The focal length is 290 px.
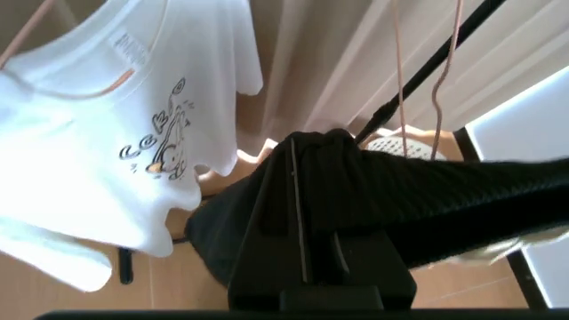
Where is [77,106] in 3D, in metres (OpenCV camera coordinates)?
(-0.211, -0.053, 0.297)

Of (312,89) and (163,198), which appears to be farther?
(312,89)

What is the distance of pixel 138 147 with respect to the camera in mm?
453

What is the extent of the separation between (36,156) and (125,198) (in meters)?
0.251

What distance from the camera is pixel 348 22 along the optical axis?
678 millimetres

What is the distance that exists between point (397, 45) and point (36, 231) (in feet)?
2.866

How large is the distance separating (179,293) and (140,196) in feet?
2.366

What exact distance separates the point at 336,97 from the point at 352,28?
462 mm

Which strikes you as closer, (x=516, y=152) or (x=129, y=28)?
(x=129, y=28)

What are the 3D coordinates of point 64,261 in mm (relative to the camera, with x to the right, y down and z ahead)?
(-288, 137, 379)

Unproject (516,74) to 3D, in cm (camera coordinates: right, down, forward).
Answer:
(93.5, -33.6, 115.6)

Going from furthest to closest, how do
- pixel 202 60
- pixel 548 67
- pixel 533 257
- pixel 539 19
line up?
pixel 533 257
pixel 548 67
pixel 539 19
pixel 202 60

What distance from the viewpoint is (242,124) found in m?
1.100

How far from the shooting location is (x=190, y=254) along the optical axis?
119.6cm

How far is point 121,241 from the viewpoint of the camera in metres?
0.548

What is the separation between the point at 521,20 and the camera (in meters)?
0.832

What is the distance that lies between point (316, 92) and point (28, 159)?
2.579 ft

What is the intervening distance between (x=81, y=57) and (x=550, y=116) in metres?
1.625

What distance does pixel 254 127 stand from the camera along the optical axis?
3.551 ft

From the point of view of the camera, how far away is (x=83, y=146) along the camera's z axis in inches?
13.31

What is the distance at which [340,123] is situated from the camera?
4.184 feet

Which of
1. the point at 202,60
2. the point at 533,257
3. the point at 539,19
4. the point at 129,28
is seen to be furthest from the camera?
the point at 533,257

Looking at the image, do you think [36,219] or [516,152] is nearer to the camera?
[36,219]
